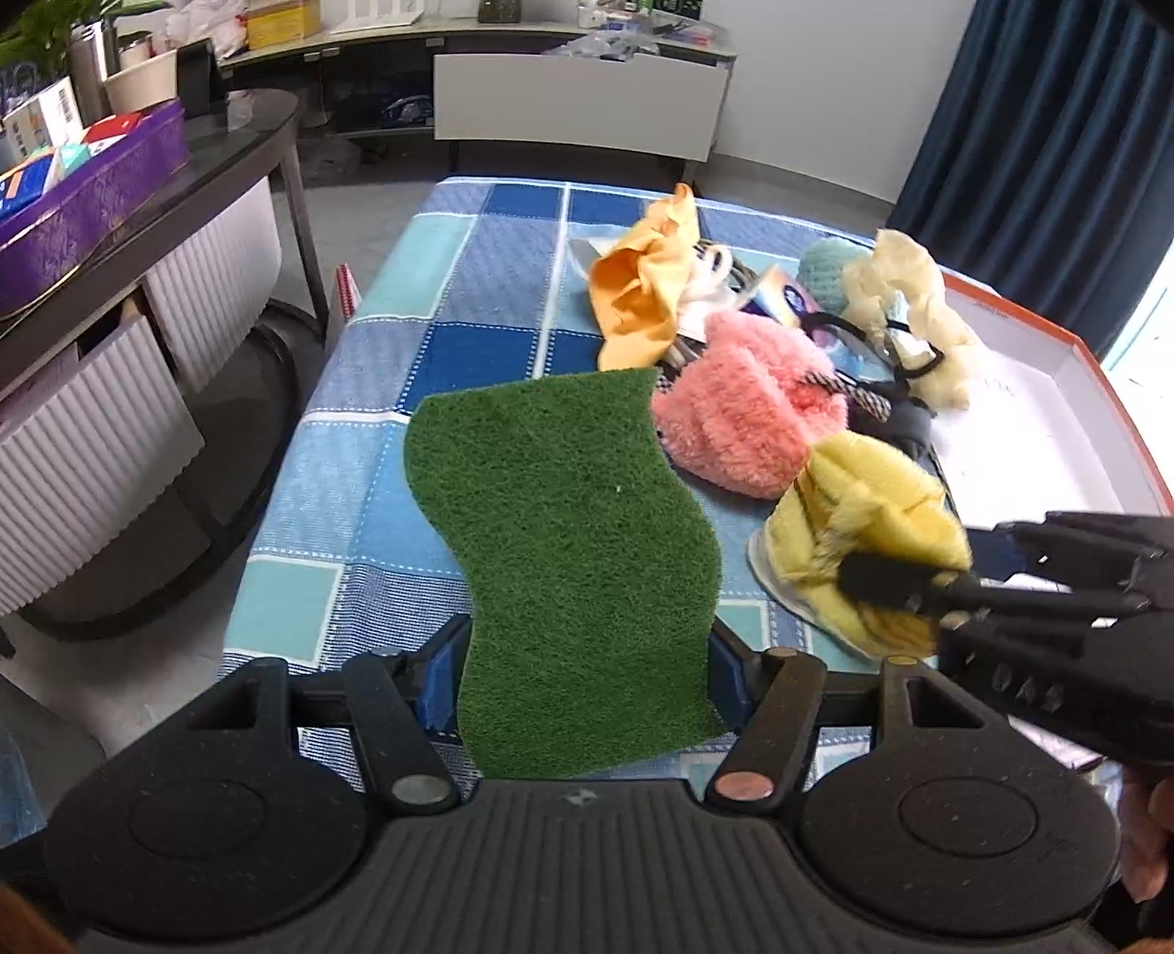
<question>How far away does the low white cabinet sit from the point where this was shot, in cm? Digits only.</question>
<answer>92.9</answer>
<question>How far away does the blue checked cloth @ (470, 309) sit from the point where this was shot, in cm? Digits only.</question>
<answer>28.6</answer>
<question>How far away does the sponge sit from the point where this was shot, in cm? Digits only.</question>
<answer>12.9</answer>
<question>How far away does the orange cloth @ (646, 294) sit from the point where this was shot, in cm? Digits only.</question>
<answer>22.4</answer>
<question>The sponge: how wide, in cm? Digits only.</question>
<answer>6.2</answer>
